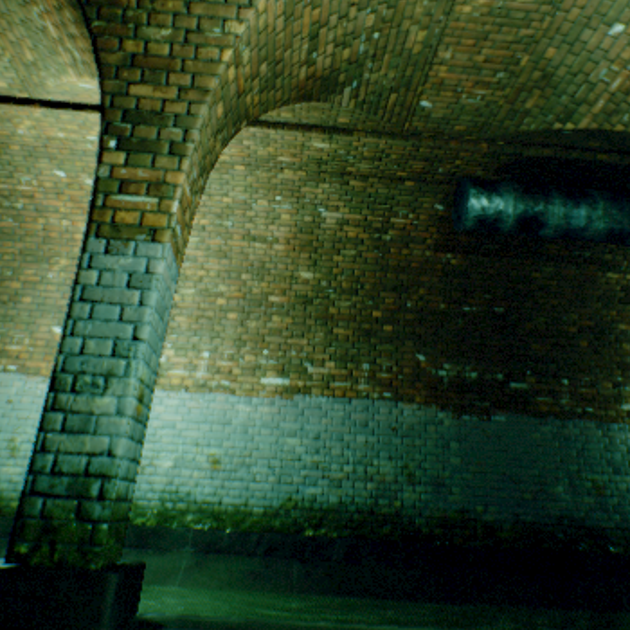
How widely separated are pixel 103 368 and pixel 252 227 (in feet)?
16.4

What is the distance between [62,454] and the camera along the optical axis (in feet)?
9.59

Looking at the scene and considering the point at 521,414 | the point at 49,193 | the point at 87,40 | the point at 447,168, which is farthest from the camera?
the point at 521,414

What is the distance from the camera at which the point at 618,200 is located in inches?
246

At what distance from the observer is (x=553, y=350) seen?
27.5ft

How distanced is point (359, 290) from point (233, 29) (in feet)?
16.9

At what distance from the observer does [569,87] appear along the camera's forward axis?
5127mm

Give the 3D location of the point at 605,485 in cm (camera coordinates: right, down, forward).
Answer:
(384, 215, 803)

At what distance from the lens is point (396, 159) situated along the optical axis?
21.6 ft

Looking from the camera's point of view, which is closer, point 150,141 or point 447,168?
point 150,141

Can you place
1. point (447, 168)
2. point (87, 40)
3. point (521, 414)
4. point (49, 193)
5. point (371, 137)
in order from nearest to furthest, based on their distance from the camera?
point (87, 40), point (371, 137), point (447, 168), point (49, 193), point (521, 414)

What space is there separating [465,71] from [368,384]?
4.44m

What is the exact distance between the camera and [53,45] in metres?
4.93

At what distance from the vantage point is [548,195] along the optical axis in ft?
20.3

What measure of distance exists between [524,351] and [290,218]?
383cm

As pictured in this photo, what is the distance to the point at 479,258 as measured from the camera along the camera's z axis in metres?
8.05

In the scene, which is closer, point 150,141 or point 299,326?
point 150,141

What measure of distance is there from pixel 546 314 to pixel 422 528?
3347 millimetres

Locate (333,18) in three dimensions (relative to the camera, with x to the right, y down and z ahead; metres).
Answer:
(0.15, -2.30, 4.13)

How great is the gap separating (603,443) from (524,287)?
90.7 inches

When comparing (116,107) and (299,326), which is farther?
(299,326)

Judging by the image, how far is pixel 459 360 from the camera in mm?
8292

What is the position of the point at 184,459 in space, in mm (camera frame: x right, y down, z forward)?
(-1642, 1746, 7785)
